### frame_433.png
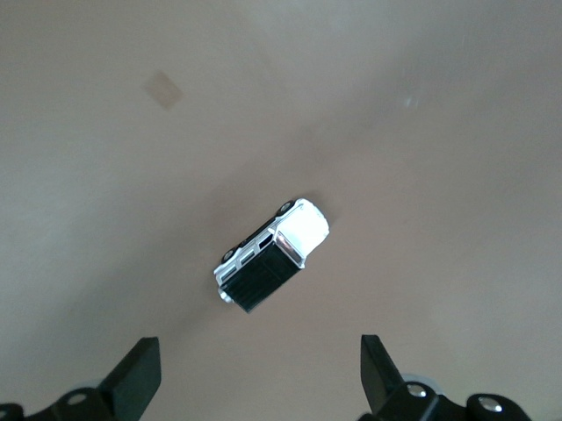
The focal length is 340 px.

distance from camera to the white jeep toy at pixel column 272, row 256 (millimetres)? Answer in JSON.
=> {"result_mm": 334}
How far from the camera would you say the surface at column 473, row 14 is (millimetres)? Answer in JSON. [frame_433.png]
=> {"result_mm": 340}
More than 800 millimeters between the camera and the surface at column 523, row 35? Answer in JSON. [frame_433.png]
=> {"result": false}
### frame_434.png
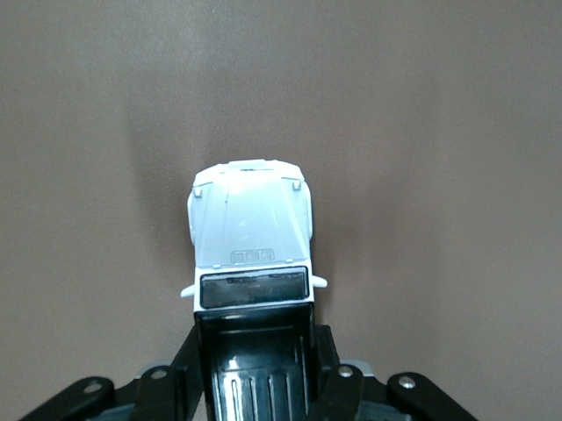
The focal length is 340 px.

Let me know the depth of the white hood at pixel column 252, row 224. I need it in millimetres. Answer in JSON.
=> {"result_mm": 133}
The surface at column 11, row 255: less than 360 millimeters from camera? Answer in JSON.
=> {"result": true}
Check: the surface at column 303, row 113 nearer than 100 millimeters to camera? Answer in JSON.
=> {"result": false}
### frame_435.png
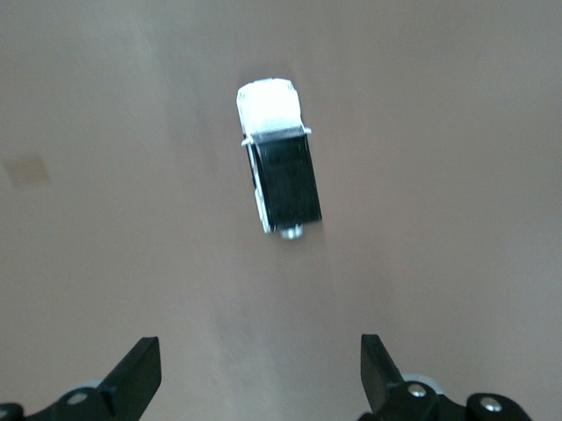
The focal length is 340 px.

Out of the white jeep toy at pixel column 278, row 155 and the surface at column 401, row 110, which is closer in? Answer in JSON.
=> {"result": "white jeep toy at pixel column 278, row 155"}
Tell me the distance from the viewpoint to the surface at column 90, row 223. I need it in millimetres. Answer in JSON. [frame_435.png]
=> {"result_mm": 295}
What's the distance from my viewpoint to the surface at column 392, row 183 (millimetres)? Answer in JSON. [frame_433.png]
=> {"result_mm": 379}
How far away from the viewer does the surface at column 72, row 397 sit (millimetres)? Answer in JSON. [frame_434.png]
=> {"result_mm": 102}
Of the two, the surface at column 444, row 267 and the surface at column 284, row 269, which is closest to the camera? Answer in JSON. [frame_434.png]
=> {"result": "surface at column 284, row 269"}
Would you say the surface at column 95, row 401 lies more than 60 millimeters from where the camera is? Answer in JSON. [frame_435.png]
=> {"result": true}
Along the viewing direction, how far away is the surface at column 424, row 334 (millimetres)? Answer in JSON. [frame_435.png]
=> {"result_mm": 349}
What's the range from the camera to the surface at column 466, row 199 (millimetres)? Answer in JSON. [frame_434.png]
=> {"result_mm": 169}
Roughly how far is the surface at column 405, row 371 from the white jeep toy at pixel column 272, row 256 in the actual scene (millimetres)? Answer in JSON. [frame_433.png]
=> {"result_mm": 280}
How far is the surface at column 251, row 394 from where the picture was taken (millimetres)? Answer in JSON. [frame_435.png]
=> {"result_mm": 333}
